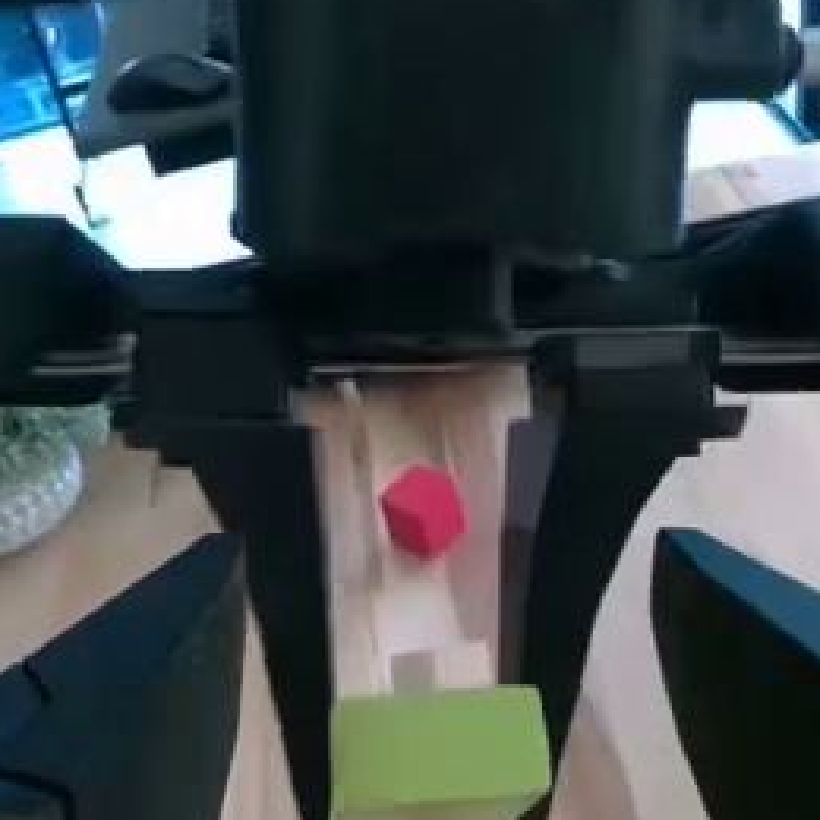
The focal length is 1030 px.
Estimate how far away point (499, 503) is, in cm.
54.2
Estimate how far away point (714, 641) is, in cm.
9.1
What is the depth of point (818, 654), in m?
0.076
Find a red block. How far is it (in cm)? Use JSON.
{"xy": [417, 503], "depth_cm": 51.3}
